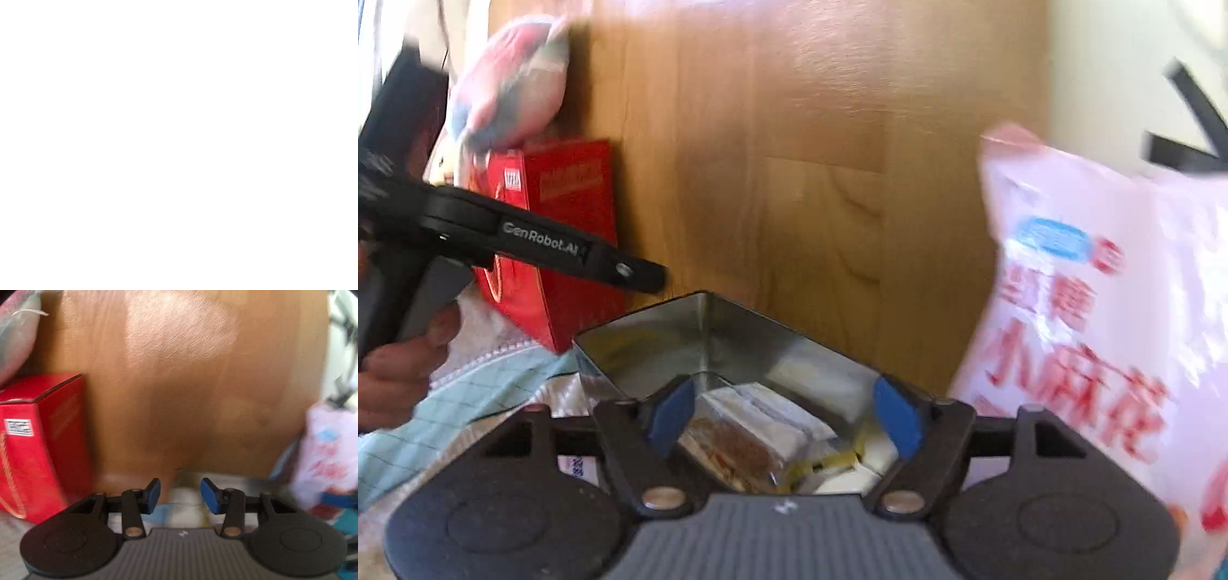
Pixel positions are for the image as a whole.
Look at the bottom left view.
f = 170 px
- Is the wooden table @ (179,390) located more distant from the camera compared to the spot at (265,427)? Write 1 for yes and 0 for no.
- 0
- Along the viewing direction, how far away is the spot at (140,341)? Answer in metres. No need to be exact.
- Roughly 0.16 m from the viewpoint.
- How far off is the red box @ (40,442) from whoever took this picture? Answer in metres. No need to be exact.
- Looks like 0.10 m.
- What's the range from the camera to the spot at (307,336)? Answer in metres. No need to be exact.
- About 0.16 m.
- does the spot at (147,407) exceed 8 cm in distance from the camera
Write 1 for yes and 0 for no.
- 1
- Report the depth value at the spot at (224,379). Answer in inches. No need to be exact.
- The spot at (224,379) sits about 8 in away.
